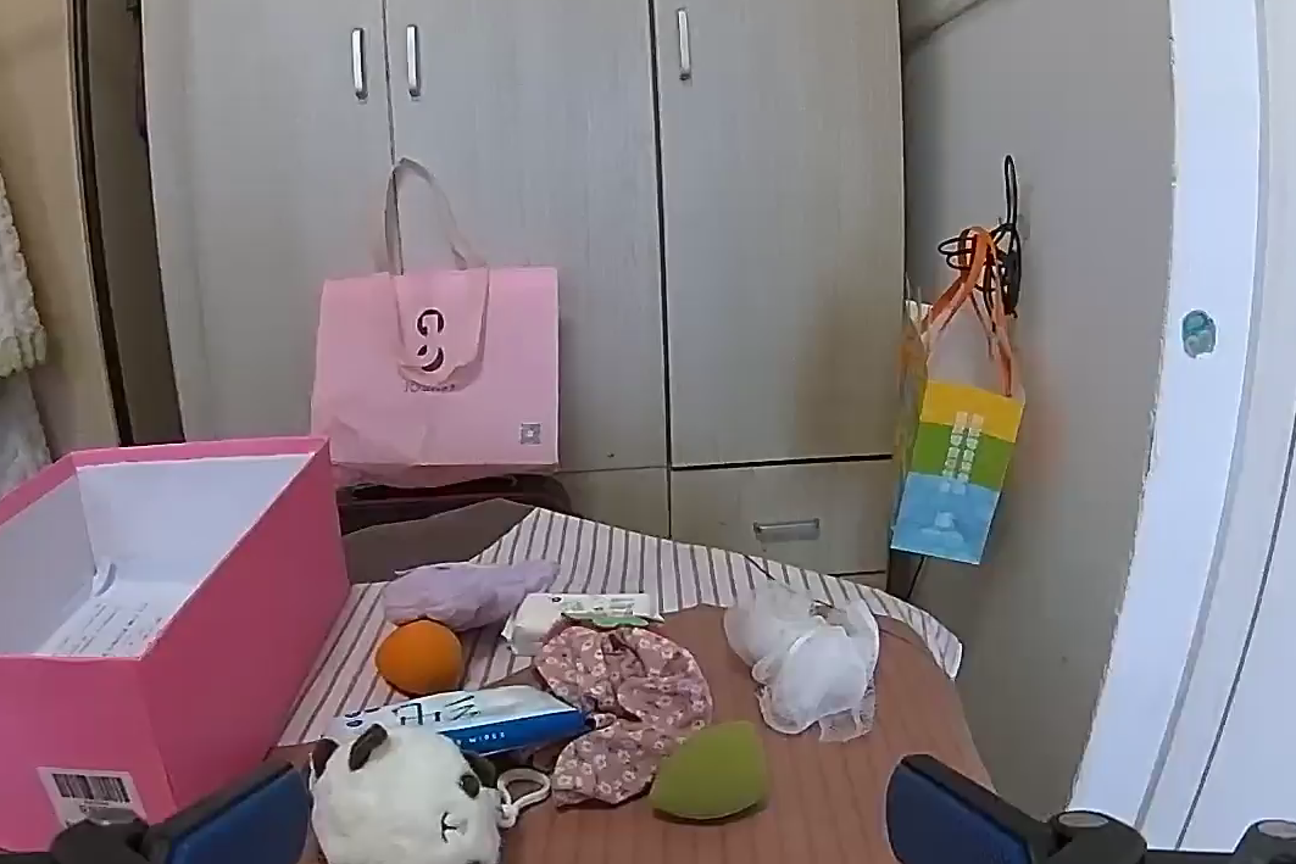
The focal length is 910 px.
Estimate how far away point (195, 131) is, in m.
1.06
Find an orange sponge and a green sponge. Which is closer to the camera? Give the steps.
Orange sponge: pixel (421, 656), depth: about 48.1 cm
Green sponge: pixel (707, 775), depth: about 38.4 cm
Comparison: 38.4 < 48.1
Closer: green sponge
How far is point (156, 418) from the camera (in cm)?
136.1
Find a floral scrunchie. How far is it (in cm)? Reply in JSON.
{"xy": [632, 690], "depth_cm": 42.1}
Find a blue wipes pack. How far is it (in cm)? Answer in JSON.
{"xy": [479, 720], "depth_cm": 40.7}
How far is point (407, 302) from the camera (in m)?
1.11
